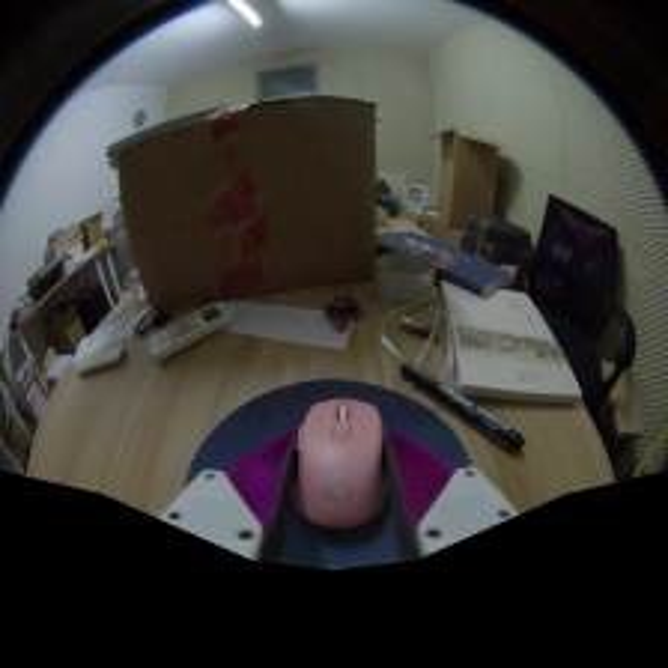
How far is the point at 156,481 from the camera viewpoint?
15.9 centimetres

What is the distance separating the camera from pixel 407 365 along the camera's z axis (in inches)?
9.95

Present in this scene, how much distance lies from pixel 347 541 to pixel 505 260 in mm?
1802

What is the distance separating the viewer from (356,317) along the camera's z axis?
1.153 ft

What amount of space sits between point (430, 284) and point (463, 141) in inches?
70.11

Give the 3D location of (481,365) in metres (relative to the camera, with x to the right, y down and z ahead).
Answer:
(0.157, 0.034, 0.246)

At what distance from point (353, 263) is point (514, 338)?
0.901 ft

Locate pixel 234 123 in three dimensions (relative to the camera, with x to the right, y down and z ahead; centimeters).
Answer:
(-13.9, -29.1, 24.9)

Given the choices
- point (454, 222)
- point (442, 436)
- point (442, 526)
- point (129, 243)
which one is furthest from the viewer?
point (454, 222)

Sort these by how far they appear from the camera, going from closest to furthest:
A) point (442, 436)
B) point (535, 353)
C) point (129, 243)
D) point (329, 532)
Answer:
point (329, 532), point (442, 436), point (535, 353), point (129, 243)

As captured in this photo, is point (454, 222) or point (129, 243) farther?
point (454, 222)

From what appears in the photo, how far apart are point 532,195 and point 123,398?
219.6cm

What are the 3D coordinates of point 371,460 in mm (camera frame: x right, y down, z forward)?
(20, 70, 130)

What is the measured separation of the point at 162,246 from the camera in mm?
332

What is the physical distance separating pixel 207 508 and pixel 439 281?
444 millimetres

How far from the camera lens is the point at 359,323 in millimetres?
343

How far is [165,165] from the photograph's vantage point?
10.14 inches

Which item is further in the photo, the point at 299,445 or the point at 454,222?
the point at 454,222

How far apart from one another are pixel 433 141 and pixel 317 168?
12.157 ft

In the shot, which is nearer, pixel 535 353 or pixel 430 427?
pixel 430 427

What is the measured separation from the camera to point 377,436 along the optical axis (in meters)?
0.143

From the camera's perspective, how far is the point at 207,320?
334 millimetres

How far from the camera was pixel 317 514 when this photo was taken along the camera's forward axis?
0.122 metres
